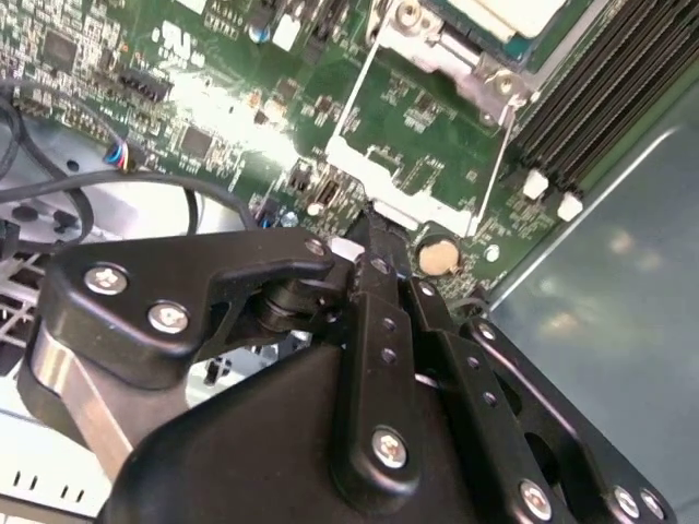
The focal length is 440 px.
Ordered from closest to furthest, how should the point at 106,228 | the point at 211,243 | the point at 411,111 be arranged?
the point at 211,243 < the point at 411,111 < the point at 106,228

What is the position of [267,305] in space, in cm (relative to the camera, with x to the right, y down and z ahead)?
(-2.0, 1.1, 10.9)

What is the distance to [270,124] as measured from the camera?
18.1 centimetres

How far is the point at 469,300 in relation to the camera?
22.3 centimetres

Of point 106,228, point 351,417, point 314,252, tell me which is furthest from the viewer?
point 106,228

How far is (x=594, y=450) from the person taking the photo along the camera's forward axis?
0.296ft

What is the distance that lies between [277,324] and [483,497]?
61 mm

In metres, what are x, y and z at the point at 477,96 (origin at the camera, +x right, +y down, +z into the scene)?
(0.053, -0.066, 0.174)

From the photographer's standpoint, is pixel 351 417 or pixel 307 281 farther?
pixel 307 281

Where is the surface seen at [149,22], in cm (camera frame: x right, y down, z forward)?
(-7.4, -8.9, 16.0)

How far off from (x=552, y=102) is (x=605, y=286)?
77 mm

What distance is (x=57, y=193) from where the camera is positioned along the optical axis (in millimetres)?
211

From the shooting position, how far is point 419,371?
0.337ft

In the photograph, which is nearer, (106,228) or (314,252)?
(314,252)

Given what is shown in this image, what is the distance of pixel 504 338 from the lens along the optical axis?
12.0 cm

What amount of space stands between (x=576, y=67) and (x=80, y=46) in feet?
0.629

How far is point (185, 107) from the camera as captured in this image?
0.177 meters

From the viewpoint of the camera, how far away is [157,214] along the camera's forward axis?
21.5 centimetres

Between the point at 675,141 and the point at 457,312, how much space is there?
0.399 ft

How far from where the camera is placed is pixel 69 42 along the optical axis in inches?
6.41

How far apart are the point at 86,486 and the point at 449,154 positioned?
0.689 feet

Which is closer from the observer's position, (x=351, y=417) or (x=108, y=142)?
(x=351, y=417)

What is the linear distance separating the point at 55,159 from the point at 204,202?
0.070 m
